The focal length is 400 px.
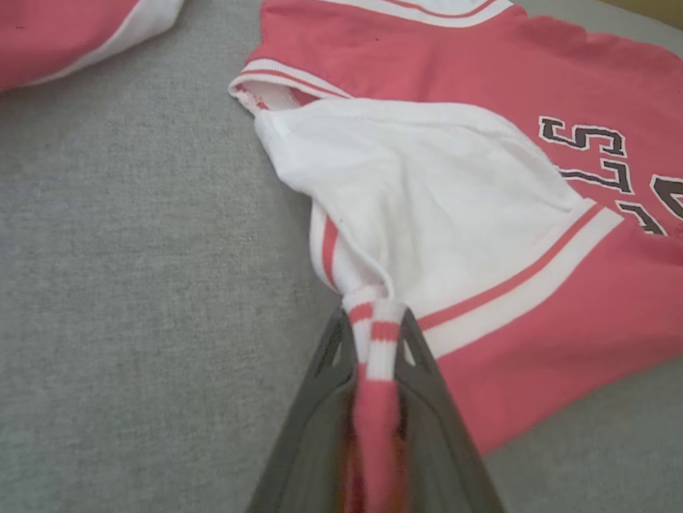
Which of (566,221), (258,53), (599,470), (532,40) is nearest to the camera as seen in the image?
(599,470)

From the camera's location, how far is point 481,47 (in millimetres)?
240

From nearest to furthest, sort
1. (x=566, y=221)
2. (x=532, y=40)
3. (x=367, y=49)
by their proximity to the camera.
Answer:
(x=566, y=221), (x=367, y=49), (x=532, y=40)

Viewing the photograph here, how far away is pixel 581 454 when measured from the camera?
0.463 feet

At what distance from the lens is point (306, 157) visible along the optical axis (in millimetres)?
149

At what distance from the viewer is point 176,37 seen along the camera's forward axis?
7.52 inches

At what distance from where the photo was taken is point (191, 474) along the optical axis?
0.360ft

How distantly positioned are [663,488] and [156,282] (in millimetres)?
212

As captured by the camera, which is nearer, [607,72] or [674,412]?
[674,412]

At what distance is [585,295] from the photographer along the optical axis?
0.147 meters

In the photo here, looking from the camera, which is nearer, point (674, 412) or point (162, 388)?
point (162, 388)

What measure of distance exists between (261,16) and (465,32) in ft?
0.396

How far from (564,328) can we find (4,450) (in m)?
0.174

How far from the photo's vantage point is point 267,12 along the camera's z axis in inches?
8.30

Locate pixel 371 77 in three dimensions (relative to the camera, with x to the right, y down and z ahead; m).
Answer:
(0.015, -0.086, 0.196)

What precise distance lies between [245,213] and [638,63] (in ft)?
1.044

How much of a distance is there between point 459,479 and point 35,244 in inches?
5.48

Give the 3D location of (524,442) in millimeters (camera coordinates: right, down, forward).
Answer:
(67, 68, 137)

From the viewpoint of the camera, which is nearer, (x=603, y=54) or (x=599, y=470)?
(x=599, y=470)

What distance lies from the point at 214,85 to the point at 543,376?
0.178 metres

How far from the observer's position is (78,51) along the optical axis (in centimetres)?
15.4

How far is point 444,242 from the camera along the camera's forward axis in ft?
0.460

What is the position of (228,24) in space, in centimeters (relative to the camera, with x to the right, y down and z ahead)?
(-5.5, -11.5, 20.5)
